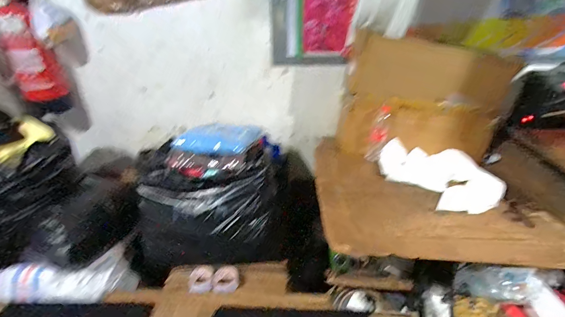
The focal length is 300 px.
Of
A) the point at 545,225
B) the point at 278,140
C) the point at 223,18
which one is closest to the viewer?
the point at 545,225

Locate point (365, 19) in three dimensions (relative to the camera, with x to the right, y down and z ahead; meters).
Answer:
(0.323, -0.543, 1.163)

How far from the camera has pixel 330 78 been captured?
4.563 ft

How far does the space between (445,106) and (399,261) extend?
0.69 metres

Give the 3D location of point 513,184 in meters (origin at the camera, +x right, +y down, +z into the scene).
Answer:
(0.963, 0.109, 1.244)

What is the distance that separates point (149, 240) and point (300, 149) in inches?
32.29

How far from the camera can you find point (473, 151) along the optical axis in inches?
51.79

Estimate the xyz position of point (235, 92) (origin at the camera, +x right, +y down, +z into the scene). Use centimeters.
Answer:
(-23.2, -32.6, 146.4)

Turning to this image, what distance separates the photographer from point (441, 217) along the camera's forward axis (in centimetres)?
99.7

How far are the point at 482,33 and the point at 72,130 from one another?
6.302ft

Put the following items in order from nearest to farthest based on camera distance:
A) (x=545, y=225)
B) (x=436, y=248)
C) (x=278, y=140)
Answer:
1. (x=436, y=248)
2. (x=545, y=225)
3. (x=278, y=140)

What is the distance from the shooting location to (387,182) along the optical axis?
1.16 metres

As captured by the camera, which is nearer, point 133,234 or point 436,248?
point 436,248

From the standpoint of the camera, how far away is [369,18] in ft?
3.79

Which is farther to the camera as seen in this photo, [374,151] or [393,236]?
[374,151]

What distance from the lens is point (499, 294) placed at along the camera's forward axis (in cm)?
127.3

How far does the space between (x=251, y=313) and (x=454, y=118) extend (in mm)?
1114

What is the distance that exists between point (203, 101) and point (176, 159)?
472 mm

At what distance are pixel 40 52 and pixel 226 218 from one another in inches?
41.24

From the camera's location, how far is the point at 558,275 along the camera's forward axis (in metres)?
1.45

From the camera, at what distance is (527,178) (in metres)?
1.23

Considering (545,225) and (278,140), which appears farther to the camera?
(278,140)

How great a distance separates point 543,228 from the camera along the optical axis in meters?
1.02
